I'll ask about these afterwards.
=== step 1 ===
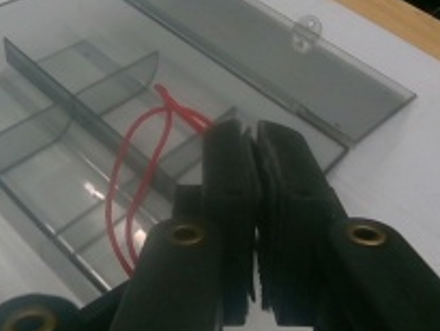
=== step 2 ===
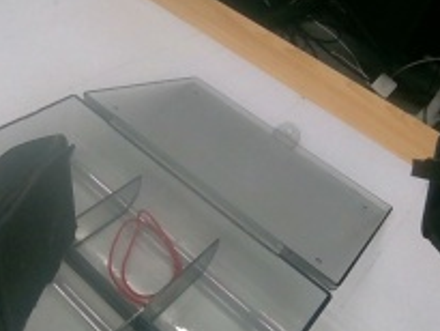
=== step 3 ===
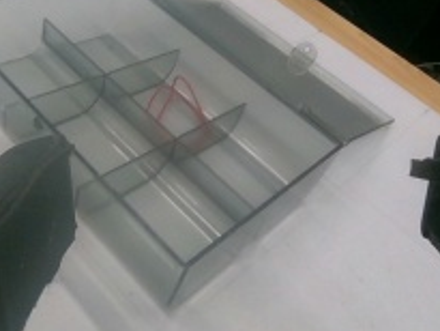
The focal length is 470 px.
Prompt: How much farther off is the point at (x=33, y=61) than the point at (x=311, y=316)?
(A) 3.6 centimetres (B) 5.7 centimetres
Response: B

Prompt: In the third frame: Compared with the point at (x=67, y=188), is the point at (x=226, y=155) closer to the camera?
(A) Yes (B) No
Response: B

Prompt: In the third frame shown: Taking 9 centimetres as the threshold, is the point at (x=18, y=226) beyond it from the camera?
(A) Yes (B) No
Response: B

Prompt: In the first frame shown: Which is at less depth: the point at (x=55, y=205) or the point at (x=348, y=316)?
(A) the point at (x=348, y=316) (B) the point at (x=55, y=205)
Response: A

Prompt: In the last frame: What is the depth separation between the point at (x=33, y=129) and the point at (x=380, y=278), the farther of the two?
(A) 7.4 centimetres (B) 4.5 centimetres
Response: B

